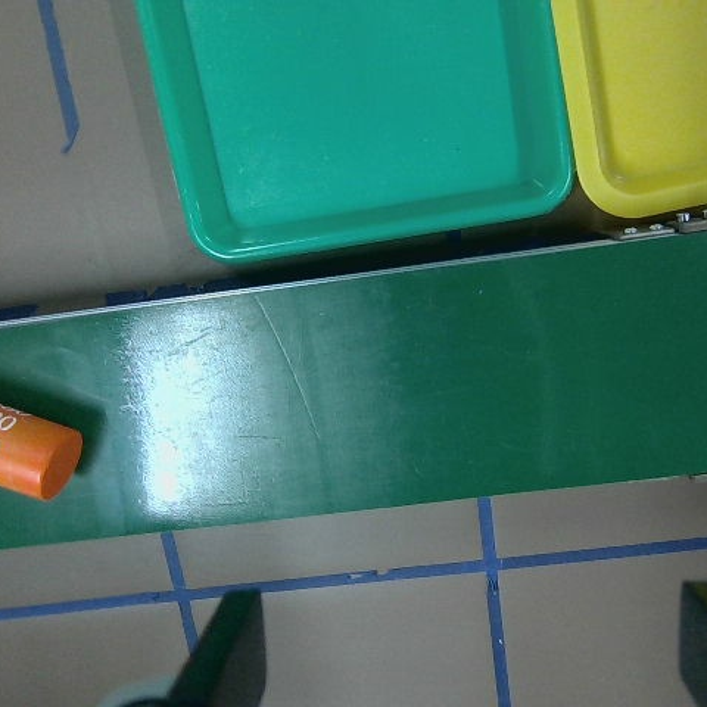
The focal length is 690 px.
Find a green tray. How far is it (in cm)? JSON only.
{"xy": [349, 121], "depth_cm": 44.7}
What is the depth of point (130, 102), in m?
0.452
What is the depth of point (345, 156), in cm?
45.3
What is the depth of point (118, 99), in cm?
45.2
